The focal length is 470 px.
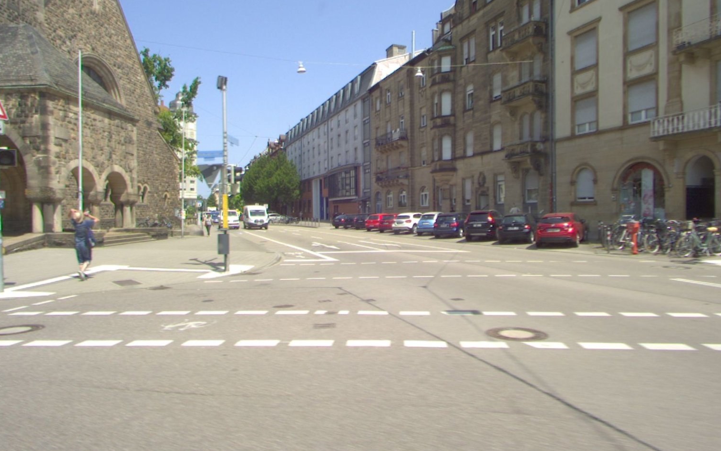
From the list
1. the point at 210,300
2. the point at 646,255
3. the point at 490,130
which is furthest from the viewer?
the point at 490,130

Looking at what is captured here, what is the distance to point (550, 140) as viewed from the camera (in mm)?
28632

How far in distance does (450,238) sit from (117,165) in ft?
65.7

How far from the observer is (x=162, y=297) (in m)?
9.98

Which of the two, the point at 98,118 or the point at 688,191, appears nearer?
the point at 688,191

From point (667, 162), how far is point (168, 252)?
22.8 m

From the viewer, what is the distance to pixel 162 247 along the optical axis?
22.1m

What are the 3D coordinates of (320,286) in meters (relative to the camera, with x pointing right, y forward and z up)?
(-0.96, 11.17, -1.38)

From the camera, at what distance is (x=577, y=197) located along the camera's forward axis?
89.1 feet

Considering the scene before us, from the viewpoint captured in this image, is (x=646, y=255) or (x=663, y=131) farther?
(x=663, y=131)

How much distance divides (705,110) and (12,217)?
34.5 meters

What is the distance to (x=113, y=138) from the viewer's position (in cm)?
2479

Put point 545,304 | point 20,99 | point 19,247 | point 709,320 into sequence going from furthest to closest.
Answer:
point 20,99 > point 19,247 > point 545,304 > point 709,320

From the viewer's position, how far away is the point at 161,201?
46362mm

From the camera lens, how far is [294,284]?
464 inches

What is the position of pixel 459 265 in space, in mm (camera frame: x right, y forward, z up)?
(3164, 14962, -1234)

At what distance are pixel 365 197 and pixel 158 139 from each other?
84.9 ft

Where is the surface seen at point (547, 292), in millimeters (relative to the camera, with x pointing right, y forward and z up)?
(3872, 9685, -1326)

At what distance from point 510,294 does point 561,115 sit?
22100mm

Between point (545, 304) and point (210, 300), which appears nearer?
point (545, 304)

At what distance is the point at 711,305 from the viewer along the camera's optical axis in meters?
8.02

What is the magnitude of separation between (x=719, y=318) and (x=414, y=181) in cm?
3946

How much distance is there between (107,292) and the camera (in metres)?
11.1
